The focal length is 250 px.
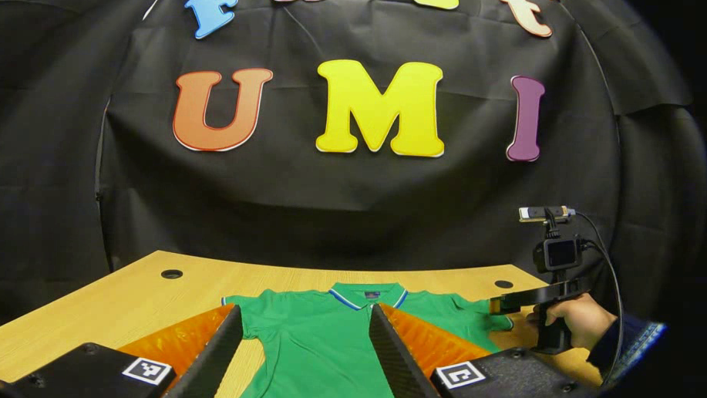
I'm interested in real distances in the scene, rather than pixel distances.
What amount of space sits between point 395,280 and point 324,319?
24.0cm

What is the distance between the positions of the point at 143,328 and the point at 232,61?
2.725ft

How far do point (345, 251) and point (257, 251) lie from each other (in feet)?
0.840

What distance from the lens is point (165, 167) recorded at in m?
0.584

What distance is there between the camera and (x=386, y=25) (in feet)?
1.840

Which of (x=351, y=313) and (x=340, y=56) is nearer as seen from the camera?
(x=351, y=313)

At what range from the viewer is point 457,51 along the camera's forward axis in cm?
56.5

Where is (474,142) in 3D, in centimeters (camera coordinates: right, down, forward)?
(33.9, -16.9, 60.9)

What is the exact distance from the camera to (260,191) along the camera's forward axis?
0.632 meters

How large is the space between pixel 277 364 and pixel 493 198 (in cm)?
69.7

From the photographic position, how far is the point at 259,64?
604mm

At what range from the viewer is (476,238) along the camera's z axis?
0.682m

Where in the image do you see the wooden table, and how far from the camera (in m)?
[128, 299], 0.305 m

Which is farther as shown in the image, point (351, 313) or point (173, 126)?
point (173, 126)

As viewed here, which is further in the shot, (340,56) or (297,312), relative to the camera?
(340,56)

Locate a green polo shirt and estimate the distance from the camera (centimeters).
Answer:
(317,362), 28.9 centimeters

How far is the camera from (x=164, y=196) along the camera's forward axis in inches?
23.80

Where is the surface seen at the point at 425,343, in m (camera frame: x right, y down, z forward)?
(0.038, 0.077, 0.096)

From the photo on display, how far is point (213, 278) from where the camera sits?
0.491m
